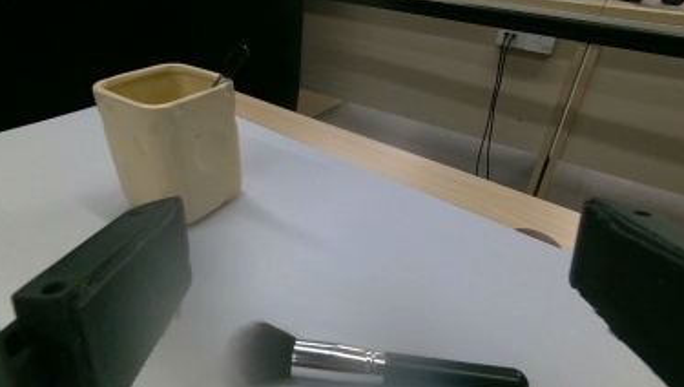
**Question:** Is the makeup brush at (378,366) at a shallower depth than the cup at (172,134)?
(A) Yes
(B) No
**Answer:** (A) Yes

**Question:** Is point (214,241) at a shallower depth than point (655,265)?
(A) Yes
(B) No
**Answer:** (B) No

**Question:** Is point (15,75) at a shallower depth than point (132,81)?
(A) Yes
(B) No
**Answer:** (B) No

